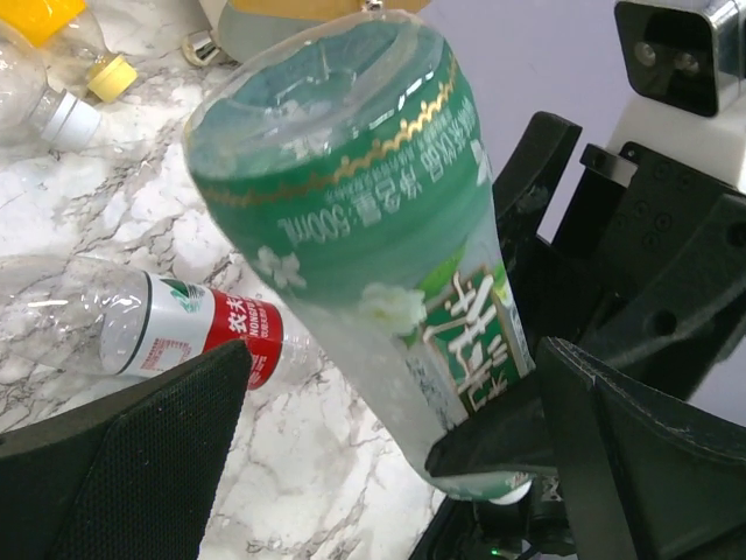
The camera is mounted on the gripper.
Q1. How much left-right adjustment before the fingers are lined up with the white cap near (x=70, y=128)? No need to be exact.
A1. 19 cm to the left or so.

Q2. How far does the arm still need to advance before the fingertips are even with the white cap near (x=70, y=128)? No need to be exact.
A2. Still 18 cm.

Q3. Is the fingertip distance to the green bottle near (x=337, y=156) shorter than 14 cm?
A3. yes

